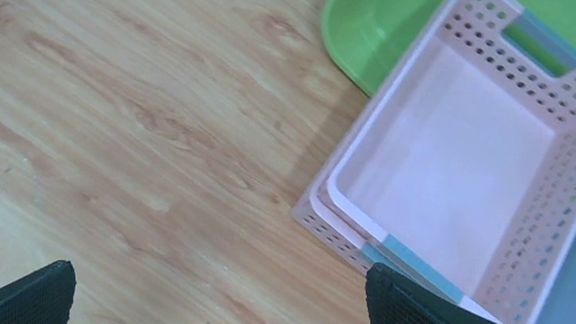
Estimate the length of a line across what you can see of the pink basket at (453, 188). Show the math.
Physical size ≈ 21.2 cm
Opposite edges: (378, 93), (575, 231)
Apparent size = √((575 - 378)² + (231 - 93)²) = 241 px
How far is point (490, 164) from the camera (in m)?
0.528
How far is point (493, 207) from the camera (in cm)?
51.4
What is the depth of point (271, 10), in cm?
56.2
